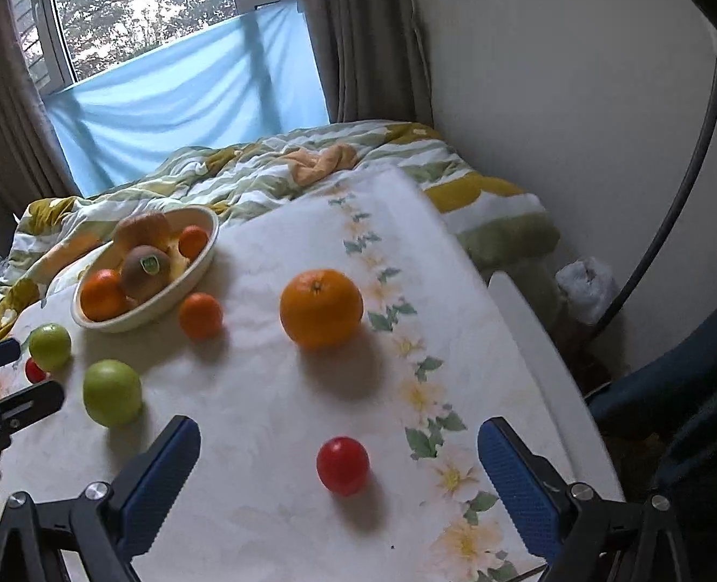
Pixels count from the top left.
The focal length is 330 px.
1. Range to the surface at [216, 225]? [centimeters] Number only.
32.0
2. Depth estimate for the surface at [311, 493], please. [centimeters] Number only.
16.3
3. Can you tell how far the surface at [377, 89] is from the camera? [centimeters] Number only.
125.4
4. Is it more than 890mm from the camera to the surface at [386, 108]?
yes
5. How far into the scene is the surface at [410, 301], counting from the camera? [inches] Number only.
10.3
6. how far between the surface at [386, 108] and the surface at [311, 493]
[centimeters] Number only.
148.9
